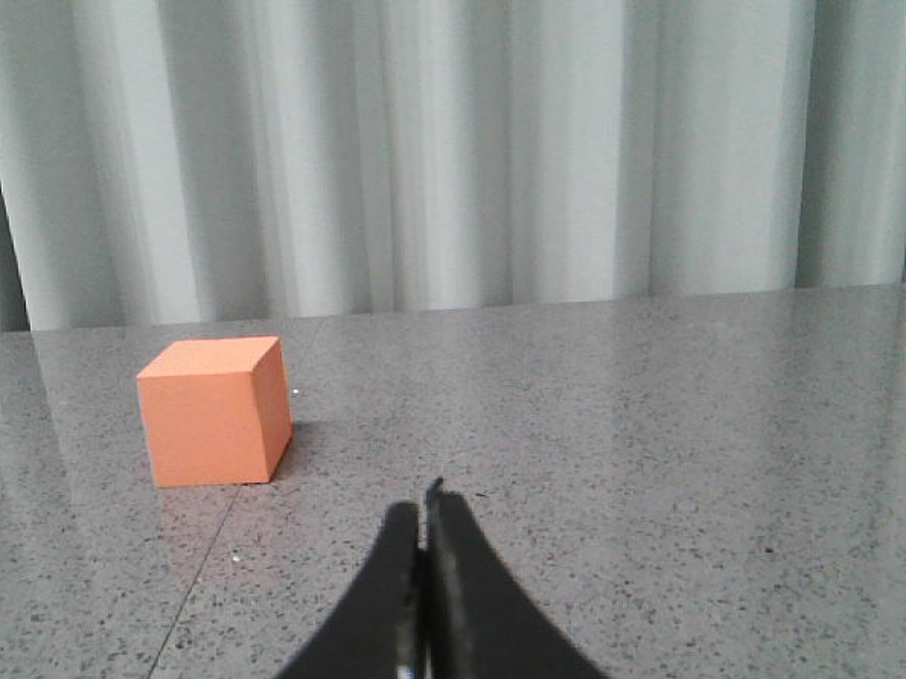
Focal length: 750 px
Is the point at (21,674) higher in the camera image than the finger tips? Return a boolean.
False
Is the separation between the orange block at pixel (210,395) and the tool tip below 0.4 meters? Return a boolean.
True
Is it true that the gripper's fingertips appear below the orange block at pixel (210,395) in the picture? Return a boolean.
True
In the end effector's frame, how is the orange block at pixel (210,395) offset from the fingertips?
Left by 0.108 meters, down by 0.085 meters and forward by 0.249 meters
